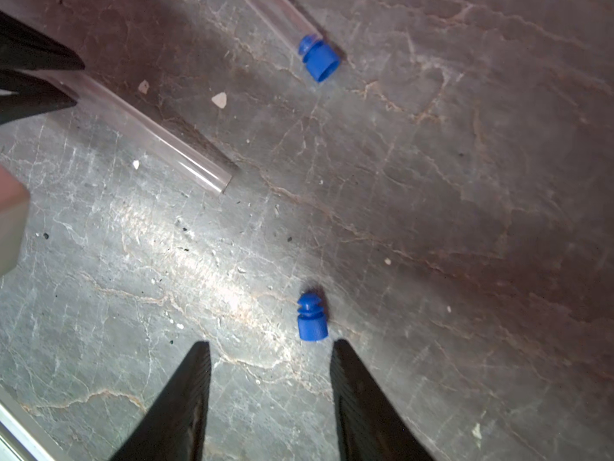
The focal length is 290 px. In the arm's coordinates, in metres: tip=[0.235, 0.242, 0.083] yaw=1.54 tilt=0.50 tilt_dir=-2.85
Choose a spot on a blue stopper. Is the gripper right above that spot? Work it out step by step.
Blue stopper: at (311, 313)
Where the gripper would land: (291, 292)
Offset right in the picture: about 0.012 m
Offset up in the picture: about -0.007 m
Picture right, in the arm's axes = (cos(yaw), sin(yaw)) = (cos(1.54), sin(1.54)) = (0.031, 1.000)
Picture up, in the arm's axes = (-sin(yaw), cos(yaw)) = (-1.000, 0.031)
Move = offset right * picture right + offset up * picture up = 0.012 * (0.031, 1.000) + (-0.007) * (-1.000, 0.031) = (0.007, 0.012) m
New position = tip + move = (0.235, 0.242) + (0.007, 0.012) = (0.242, 0.254) m
Distance to move = sqrt(0.007^2 + 0.012^2) = 0.014 m
Lined up (within 0.02 m)? 0.014 < 0.02, so yes
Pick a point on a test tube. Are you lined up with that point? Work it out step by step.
Test tube: at (273, 11)
Where the gripper would land: (291, 292)
Offset right in the picture: about -0.010 m
Offset up in the picture: about 0.146 m
Picture right, in the arm's axes = (cos(yaw), sin(yaw)) = (cos(1.54), sin(1.54)) = (0.031, 1.000)
Picture up, in the arm's axes = (-sin(yaw), cos(yaw)) = (-1.000, 0.031)
Move = offset right * picture right + offset up * picture up = -0.010 * (0.031, 1.000) + 0.146 * (-1.000, 0.031) = (-0.146, -0.005) m
New position = tip + move = (0.235, 0.242) + (-0.146, -0.005) = (0.089, 0.237) m
Distance to move = sqrt((-0.146)^2 + (-0.005)^2) = 0.146 m
Lined up (within 0.02 m)? 0.146 >= 0.02, so no
